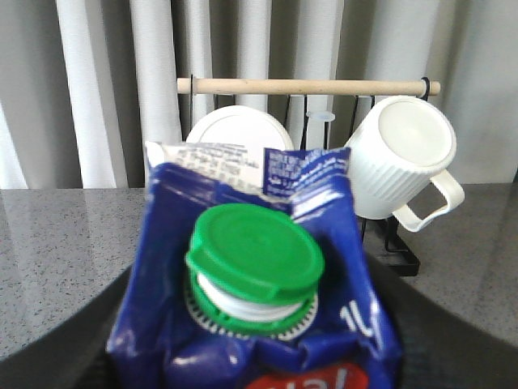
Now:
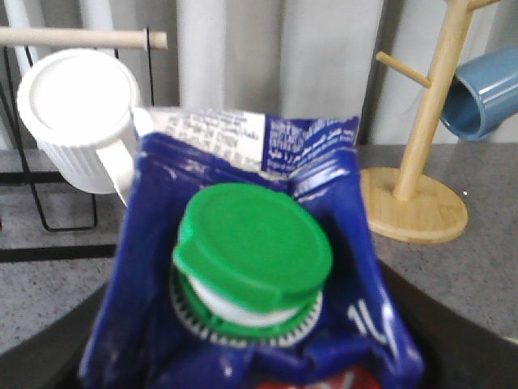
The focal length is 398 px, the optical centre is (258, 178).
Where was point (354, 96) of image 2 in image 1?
out of view
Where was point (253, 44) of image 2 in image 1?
hidden
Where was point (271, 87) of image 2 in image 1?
hidden
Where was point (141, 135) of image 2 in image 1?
moved
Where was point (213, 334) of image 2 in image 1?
moved
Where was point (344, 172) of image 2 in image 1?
moved
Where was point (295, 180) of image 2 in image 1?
moved
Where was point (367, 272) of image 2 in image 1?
on the gripper
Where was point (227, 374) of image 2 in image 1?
moved
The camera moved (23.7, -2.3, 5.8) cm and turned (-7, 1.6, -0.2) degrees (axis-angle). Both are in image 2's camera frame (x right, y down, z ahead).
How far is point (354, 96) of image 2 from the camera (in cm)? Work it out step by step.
Same point in image 1: out of view, so can't triangulate
Depth ≈ 52.1 cm
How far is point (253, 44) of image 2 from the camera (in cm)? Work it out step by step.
Same point in image 1: hidden, so can't triangulate
Depth ≈ 51.6 cm
